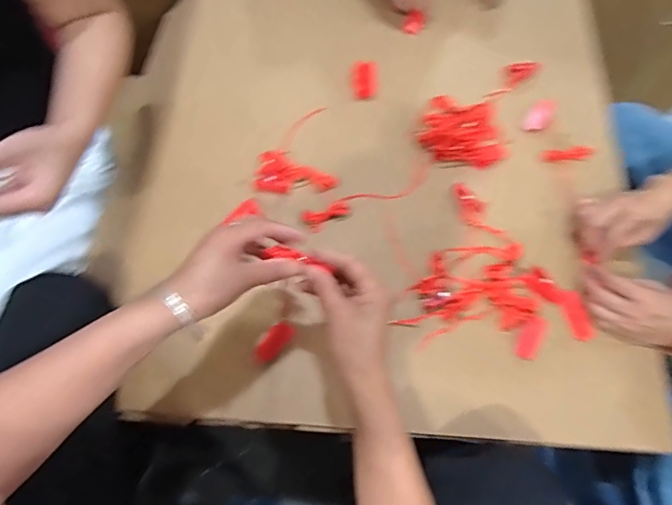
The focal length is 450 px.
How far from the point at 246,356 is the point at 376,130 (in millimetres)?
357

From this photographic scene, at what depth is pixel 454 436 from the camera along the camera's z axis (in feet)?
1.555

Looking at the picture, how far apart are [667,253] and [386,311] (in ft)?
1.904

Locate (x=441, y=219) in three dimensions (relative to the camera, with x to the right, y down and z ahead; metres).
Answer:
(0.137, -0.043, 0.585)

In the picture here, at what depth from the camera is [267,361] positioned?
51.6cm

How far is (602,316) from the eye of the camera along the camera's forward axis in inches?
20.84

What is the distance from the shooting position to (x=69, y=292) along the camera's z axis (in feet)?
1.706

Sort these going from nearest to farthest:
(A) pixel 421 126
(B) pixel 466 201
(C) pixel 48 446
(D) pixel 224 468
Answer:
(C) pixel 48 446, (B) pixel 466 201, (A) pixel 421 126, (D) pixel 224 468

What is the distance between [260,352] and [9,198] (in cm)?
28.0

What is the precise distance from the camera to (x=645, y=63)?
0.893 m

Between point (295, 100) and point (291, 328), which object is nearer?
point (291, 328)

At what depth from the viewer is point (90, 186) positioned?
2.250ft

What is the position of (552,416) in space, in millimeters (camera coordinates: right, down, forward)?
(240, 182, 499)

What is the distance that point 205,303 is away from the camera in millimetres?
370

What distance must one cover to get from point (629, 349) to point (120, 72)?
669mm

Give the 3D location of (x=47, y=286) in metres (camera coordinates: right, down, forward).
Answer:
(-0.318, 0.037, 0.502)

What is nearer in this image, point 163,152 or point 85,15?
point 85,15

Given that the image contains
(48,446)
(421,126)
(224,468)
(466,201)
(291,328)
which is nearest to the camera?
(48,446)

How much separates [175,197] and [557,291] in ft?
1.620

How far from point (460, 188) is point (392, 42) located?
282 millimetres

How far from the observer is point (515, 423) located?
0.494 m

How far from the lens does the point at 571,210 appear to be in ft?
1.970

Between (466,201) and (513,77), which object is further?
(513,77)
